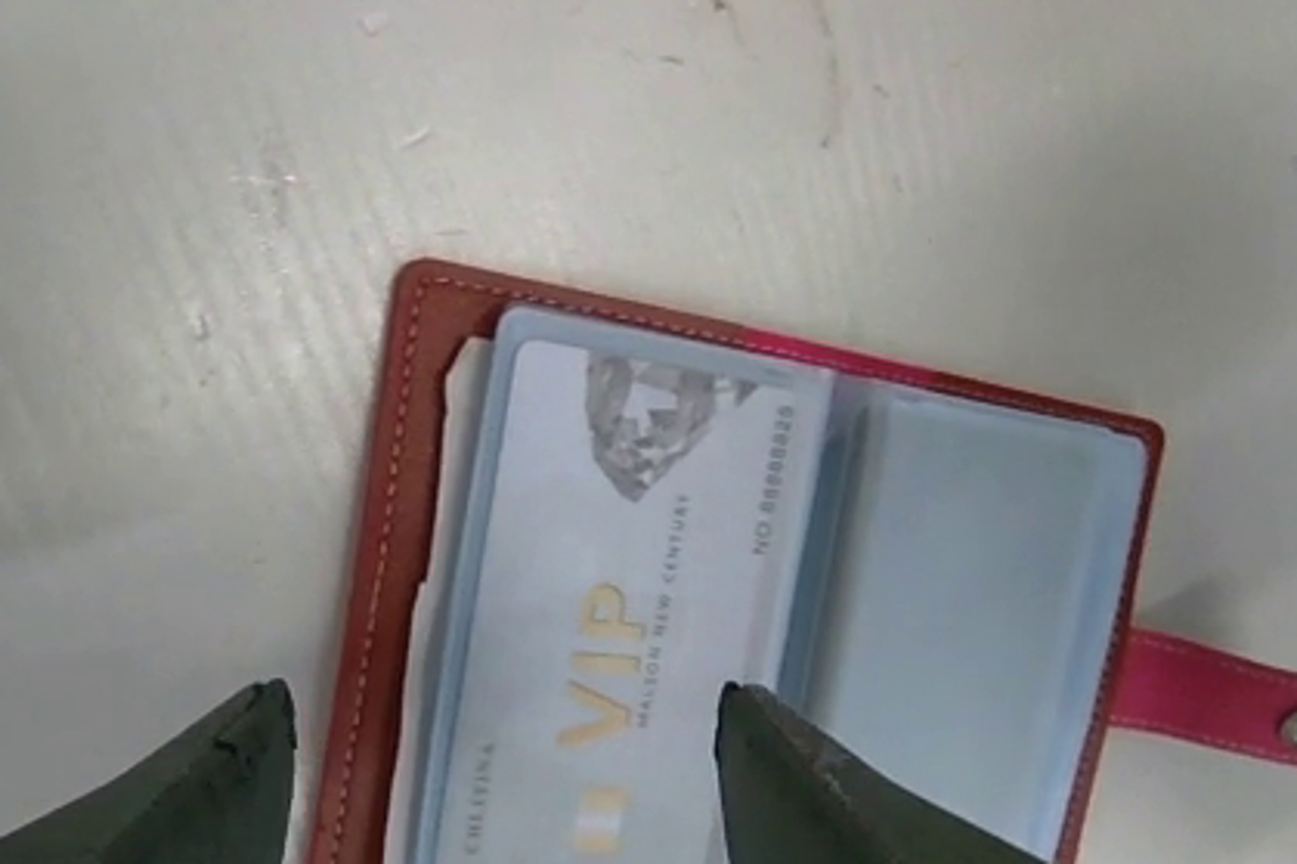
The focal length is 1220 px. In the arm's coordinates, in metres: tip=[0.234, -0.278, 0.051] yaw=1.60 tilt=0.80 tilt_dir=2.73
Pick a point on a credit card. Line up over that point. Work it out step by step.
Credit card: at (642, 481)
Going straight down, the gripper lands at: (409, 647)
Offset right in the image ≈ 0.041 m
Offset up in the image ≈ 0.023 m
Image right, in the arm's axes = (cos(yaw), sin(yaw)) = (cos(1.60), sin(1.60)) = (-0.029, 1.000)
Image up, in the arm's axes = (-sin(yaw), cos(yaw)) = (-1.000, -0.029)
Move = offset right * image right + offset up * image up = 0.041 * (-0.029, 1.000) + 0.023 * (-1.000, -0.029) = (-0.024, 0.040) m
Target = tip + move = (0.234, -0.278) + (-0.024, 0.040) = (0.210, -0.238) m
Distance to move = sqrt((-0.024)^2 + 0.040^2) = 0.047 m
Lined up to begin with (within 0.02 m)? 0.047 >= 0.02, so no
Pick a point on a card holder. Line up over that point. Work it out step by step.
Card holder: at (1007, 481)
Going straight down, the gripper lands at: (409, 647)
Offset right in the image ≈ 0.113 m
Offset up in the image ≈ 0.020 m
Image right, in the arm's axes = (cos(yaw), sin(yaw)) = (cos(1.60), sin(1.60)) = (-0.029, 1.000)
Image up, in the arm's axes = (-sin(yaw), cos(yaw)) = (-1.000, -0.029)
Move = offset right * image right + offset up * image up = 0.113 * (-0.029, 1.000) + 0.020 * (-1.000, -0.029) = (-0.023, 0.112) m
Target = tip + move = (0.234, -0.278) + (-0.023, 0.112) = (0.211, -0.166) m
Distance to move = sqrt((-0.023)^2 + 0.112^2) = 0.114 m
Lined up to begin with (within 0.02 m)? 0.114 >= 0.02, so no
